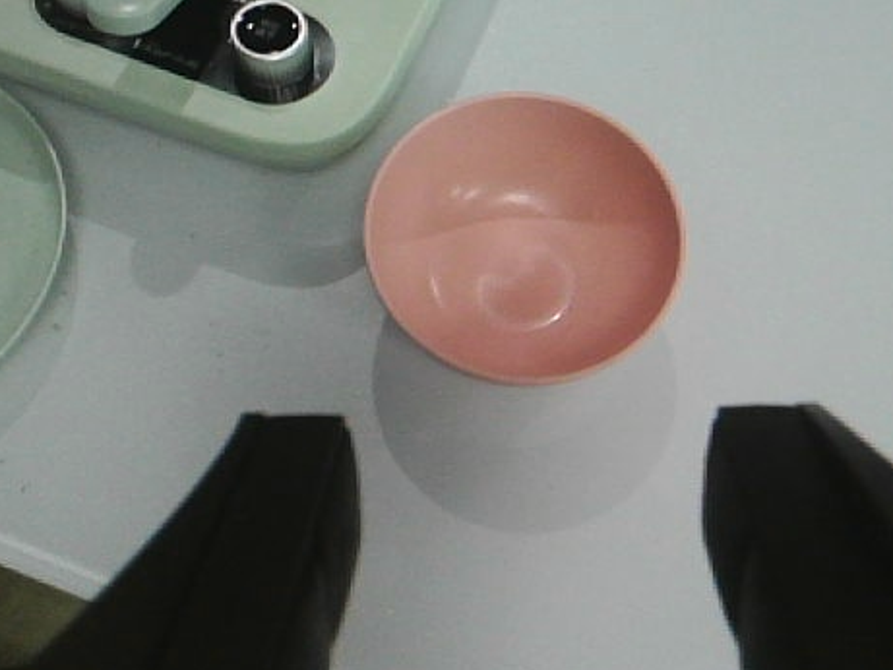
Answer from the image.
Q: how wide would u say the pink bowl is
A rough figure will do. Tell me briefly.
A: Probably around 14 centimetres.
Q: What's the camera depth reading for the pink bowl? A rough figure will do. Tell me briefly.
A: Approximately 45 centimetres.
